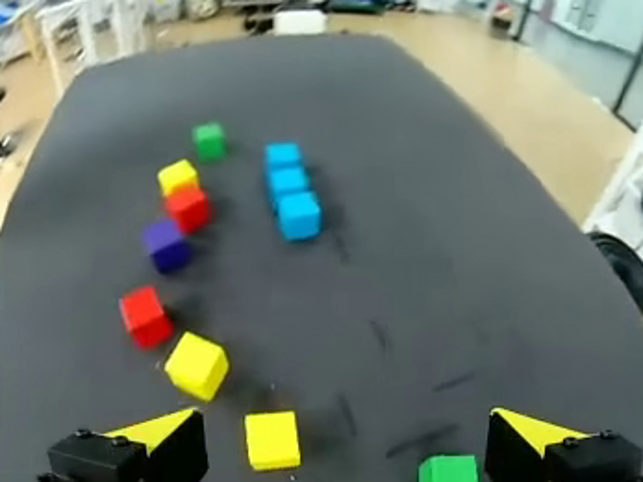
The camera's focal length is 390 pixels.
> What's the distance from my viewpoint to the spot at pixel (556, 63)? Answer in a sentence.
Along the camera's viewing axis, the spot at pixel (556, 63) is 3189 millimeters out.
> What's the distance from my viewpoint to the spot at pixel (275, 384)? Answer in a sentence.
Along the camera's viewing axis, the spot at pixel (275, 384) is 264 millimeters out.
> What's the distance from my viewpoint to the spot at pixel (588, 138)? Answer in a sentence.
Along the camera's viewing axis, the spot at pixel (588, 138) is 2211 millimeters out.
